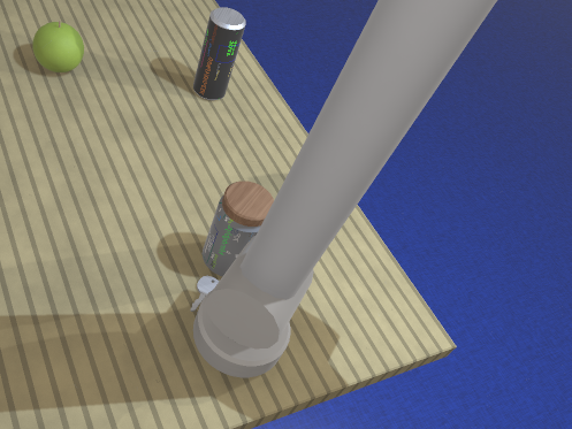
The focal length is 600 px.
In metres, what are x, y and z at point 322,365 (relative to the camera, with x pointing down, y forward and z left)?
(0.172, 0.686, -0.042)

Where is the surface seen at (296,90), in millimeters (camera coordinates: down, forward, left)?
(-527, 2582, -41)

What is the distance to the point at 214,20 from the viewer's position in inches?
33.39

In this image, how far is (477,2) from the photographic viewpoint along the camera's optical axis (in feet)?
1.140

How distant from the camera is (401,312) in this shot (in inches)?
30.55

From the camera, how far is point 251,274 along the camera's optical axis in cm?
55.8

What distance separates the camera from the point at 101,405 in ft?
1.879

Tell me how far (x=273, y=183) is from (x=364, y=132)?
1.479 feet

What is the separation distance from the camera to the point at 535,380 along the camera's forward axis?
1936mm

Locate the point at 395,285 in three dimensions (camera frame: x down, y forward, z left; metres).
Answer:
(0.094, 0.803, -0.143)

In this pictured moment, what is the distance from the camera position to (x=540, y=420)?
1.838 meters

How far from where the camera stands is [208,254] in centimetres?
70.6

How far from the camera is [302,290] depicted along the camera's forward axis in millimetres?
602
